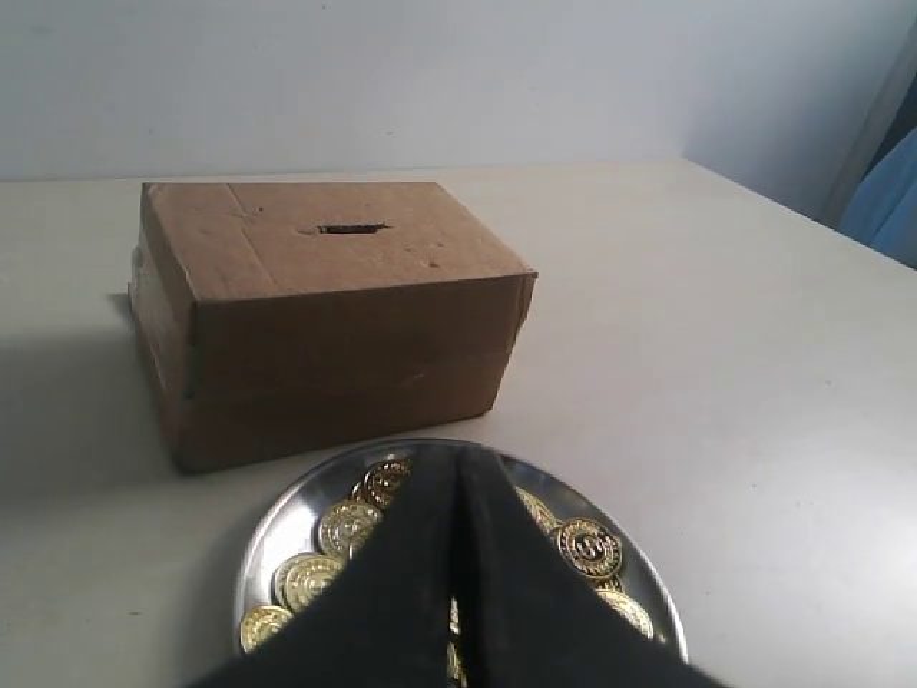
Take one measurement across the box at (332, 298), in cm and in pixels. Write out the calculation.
Physical span ≈ 16.5 cm
Opposite edges: (332, 184), (332, 443)
Span in the image = 443 - 184 = 259 px
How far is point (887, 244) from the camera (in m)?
1.682
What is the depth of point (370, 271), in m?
0.367
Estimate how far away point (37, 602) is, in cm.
29.0
